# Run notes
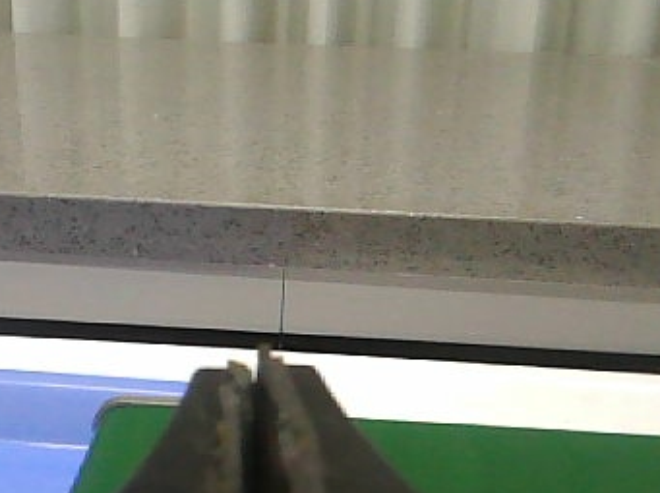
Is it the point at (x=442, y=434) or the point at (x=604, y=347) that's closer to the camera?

The point at (x=442, y=434) is closest.

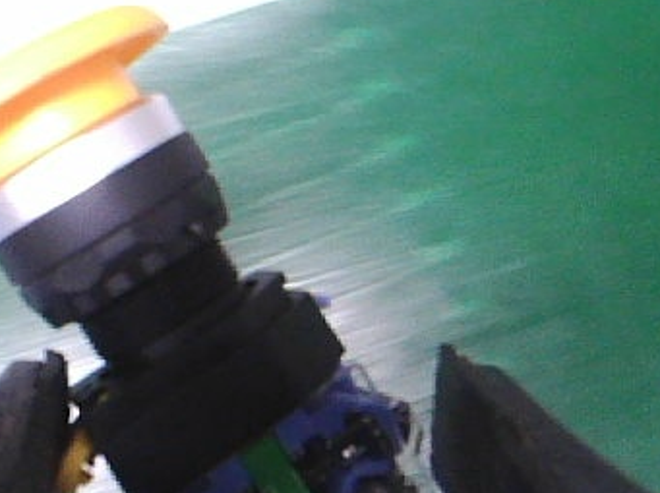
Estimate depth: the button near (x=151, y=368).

It's 0.114 meters away.

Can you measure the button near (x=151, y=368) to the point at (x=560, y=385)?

About 0.139 meters.

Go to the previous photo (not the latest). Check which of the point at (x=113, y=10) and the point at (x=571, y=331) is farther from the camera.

The point at (x=113, y=10) is more distant.

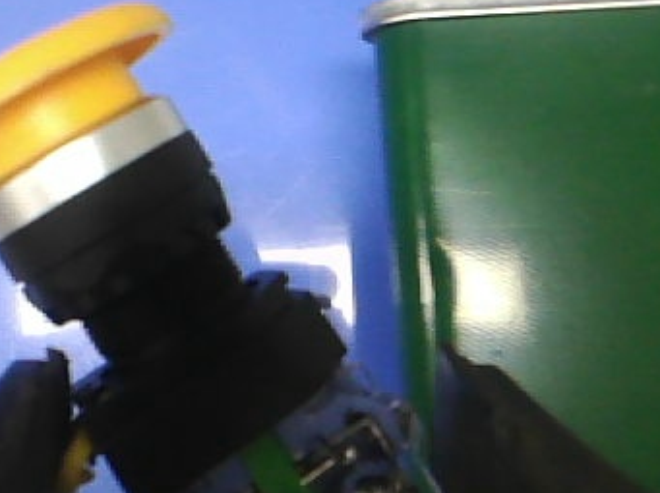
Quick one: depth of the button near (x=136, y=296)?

Somewhere near 0.112 meters.

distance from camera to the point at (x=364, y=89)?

Its depth is about 0.269 meters.

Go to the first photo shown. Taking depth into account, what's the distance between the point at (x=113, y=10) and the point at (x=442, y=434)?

The distance is about 0.865 meters.

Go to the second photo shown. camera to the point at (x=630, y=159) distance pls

Maybe 0.238 meters.

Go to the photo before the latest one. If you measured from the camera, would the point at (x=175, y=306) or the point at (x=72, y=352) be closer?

The point at (x=175, y=306) is in front.

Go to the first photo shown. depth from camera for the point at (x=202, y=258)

0.581 meters from the camera.

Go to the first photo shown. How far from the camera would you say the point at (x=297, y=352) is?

Maybe 0.605 meters.

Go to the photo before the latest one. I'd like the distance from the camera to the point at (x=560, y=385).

I'd say 0.230 meters.

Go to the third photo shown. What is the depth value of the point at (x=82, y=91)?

Somewhere near 0.110 meters.

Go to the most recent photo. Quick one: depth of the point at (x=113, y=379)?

Around 0.117 meters.

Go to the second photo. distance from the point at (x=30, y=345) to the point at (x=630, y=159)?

Approximately 0.152 meters.

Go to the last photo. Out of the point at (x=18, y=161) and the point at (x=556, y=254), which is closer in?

The point at (x=18, y=161) is closer.

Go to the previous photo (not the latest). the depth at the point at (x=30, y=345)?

I'd estimate 0.223 meters.

